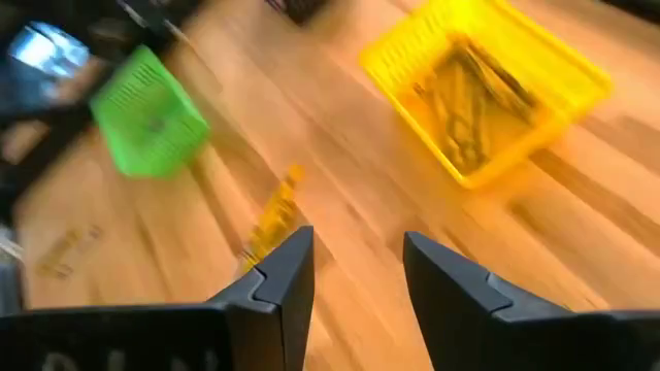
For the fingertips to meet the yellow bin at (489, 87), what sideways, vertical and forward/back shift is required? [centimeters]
Right 12 centimeters / up 3 centimeters / forward 21 centimeters
